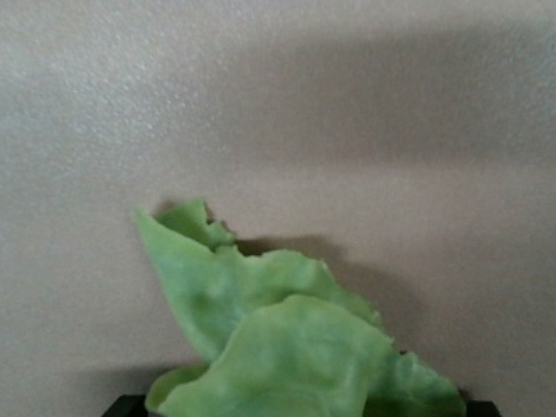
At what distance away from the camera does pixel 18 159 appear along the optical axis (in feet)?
0.468

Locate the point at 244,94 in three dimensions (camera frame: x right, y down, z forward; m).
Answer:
(-0.008, -0.028, 0.133)

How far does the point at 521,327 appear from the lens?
13.7 centimetres

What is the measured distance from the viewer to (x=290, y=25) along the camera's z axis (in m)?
0.129

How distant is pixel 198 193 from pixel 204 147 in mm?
12

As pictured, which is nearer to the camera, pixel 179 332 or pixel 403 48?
pixel 403 48

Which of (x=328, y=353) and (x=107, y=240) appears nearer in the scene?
(x=328, y=353)

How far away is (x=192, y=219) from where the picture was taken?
0.139 metres

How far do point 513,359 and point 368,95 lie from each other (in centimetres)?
8.1

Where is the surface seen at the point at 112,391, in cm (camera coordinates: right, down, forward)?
(-4.5, 5.1, 15.4)

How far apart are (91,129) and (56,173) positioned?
0.049 ft

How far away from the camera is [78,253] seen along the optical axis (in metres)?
0.146

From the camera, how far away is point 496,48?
0.407ft

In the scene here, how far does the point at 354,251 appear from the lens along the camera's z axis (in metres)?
0.138

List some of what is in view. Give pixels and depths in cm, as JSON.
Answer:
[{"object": "lettuce", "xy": [297, 399], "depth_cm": 11.4}]

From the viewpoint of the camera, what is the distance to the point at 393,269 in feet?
0.452

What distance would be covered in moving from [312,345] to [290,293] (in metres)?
0.015
